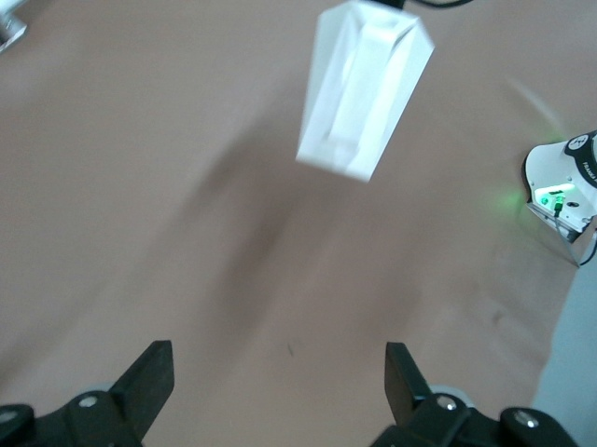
When pixel x=43, y=69 and pixel x=553, y=301 are compared by distance to the camera, the closer is pixel x=43, y=69.
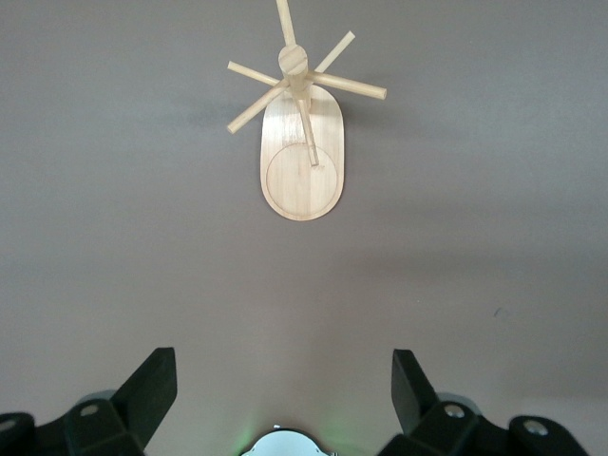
When pixel x=238, y=388 and pixel x=470, y=128 are compared by distance to the camera, the closer is pixel x=470, y=128.
